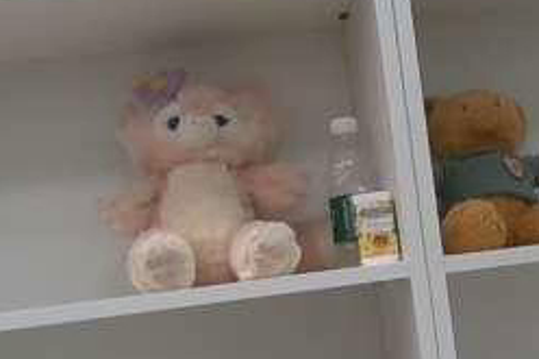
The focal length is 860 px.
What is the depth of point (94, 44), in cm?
107.0
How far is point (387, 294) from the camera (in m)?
1.058
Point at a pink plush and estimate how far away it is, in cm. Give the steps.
Location: (214, 199)
Edge pixels: (138, 180), (305, 180)
Apparent span = 305 − 138 = 167 px
Actual span ≈ 19.8 cm
Distance from the camera = focal length × actual span / apparent span = 860 × 19.8 / 167 = 102.0 cm
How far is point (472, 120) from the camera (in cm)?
105.5
